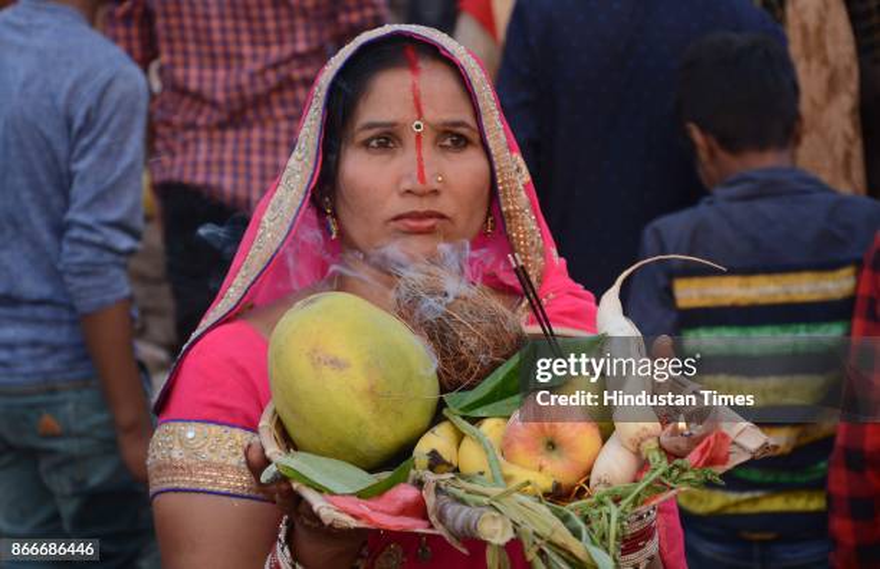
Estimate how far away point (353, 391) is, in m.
2.874
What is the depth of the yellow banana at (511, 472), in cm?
284.3
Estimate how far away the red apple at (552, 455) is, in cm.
284.8
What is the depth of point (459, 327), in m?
2.933
